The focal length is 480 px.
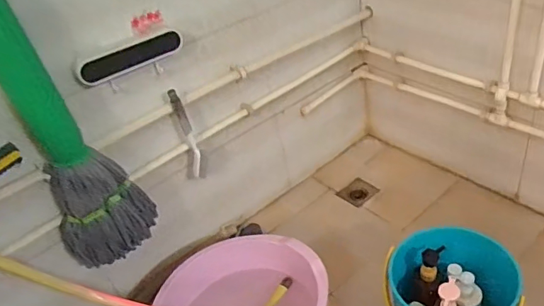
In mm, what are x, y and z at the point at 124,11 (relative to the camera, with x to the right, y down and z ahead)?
(-298, -291, 1047)

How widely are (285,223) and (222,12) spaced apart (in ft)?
2.246

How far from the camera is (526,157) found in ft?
4.142

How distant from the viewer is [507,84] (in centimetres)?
118.0

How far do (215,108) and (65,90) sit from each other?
359 millimetres

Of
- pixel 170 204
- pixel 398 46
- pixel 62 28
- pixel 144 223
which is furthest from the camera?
pixel 398 46

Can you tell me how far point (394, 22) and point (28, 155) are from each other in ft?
3.417

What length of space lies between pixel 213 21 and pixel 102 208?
49.1cm

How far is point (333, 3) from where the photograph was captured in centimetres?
140.2

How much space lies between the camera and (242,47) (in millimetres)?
1256

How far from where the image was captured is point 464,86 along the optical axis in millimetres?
1263

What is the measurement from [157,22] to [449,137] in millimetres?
933

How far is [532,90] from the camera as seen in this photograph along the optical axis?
1.135m

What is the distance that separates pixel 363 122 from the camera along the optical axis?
1714mm

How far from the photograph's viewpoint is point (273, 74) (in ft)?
4.476

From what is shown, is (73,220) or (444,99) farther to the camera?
(444,99)

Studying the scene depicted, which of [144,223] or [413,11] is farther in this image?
[413,11]

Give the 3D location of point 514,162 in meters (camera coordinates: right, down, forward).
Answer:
(0.700, 0.025, 1.303)

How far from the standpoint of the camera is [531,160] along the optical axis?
1.255 m

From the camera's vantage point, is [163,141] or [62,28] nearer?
[62,28]

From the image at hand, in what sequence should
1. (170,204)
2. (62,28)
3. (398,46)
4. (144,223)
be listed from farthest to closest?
1. (398,46)
2. (170,204)
3. (144,223)
4. (62,28)

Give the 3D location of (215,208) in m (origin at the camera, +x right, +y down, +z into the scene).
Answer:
(-0.159, 0.160, 1.390)

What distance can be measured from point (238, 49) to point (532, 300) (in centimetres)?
98.5
